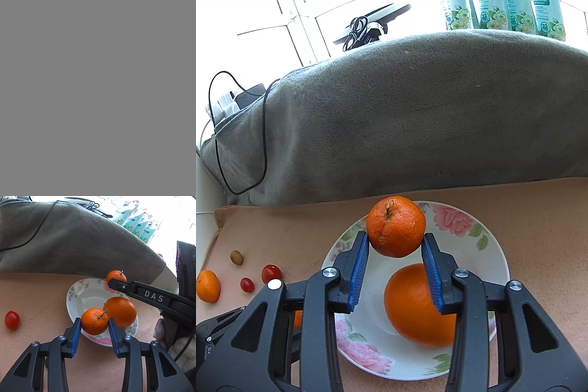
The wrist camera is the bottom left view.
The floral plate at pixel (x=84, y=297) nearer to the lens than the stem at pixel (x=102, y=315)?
no
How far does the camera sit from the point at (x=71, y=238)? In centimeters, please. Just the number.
15.9
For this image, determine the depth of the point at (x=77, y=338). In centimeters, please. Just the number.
8.5
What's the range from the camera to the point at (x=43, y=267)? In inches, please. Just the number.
7.4
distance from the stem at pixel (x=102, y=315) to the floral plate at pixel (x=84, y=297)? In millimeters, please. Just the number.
112
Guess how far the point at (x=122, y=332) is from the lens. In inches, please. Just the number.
3.5
